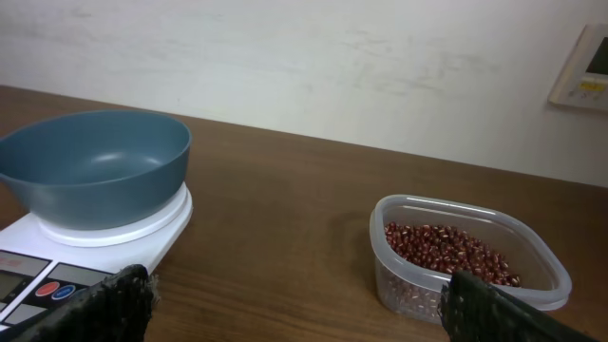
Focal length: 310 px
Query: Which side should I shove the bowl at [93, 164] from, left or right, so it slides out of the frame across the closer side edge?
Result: right
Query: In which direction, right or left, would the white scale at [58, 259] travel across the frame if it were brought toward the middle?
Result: right
